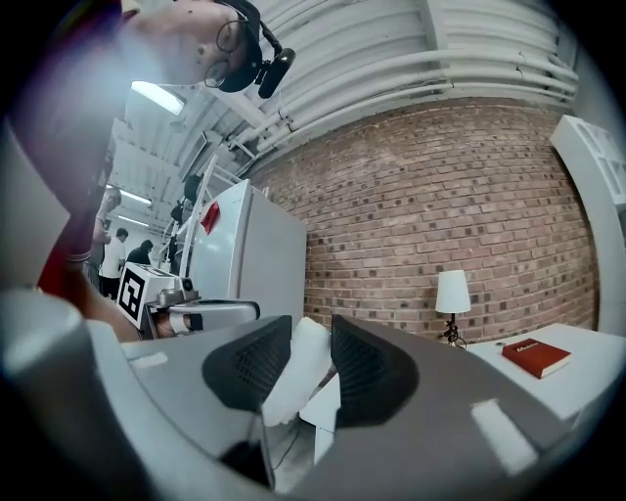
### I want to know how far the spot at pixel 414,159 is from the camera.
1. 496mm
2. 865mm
2.

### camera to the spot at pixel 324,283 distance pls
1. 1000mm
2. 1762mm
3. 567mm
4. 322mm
1.

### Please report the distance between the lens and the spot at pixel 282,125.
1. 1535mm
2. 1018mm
1.

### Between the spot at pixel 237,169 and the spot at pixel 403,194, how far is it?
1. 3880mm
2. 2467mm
2.

